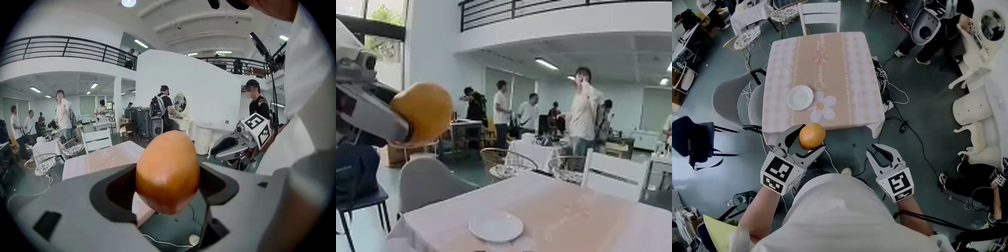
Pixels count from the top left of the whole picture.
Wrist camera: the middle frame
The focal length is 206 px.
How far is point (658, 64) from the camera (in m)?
4.116
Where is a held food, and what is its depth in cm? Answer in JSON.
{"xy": [424, 111], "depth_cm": 20.7}
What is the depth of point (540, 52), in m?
4.965
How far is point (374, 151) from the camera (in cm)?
155.8
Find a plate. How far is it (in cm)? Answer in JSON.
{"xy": [497, 226], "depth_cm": 58.5}
